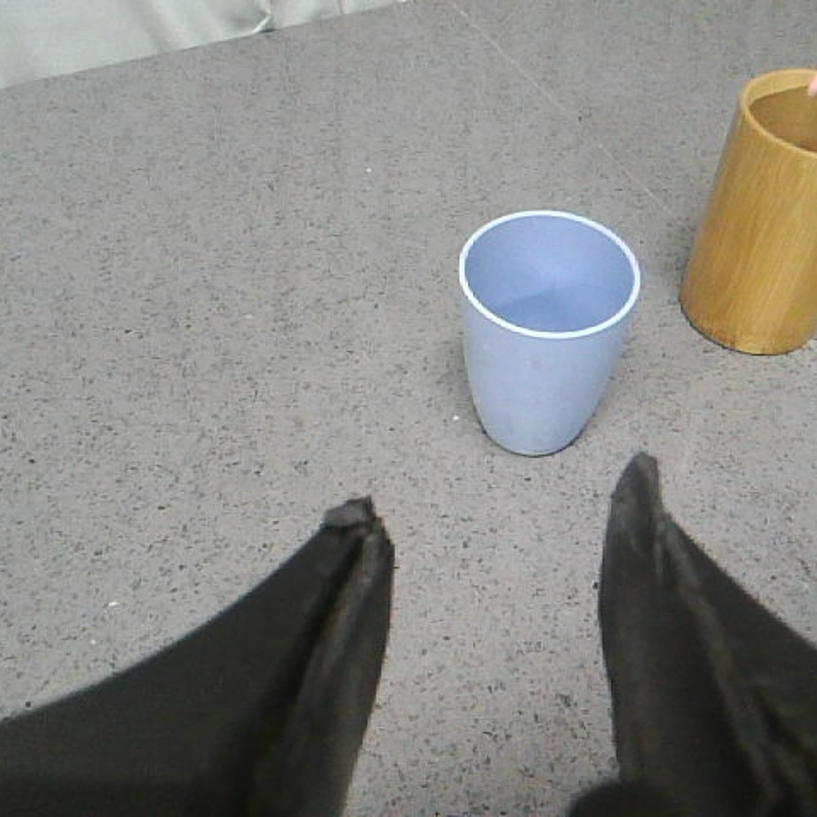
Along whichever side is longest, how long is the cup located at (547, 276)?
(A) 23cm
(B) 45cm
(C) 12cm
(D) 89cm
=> (C)
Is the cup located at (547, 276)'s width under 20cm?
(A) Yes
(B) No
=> (A)
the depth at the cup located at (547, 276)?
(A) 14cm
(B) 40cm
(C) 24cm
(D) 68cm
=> (B)
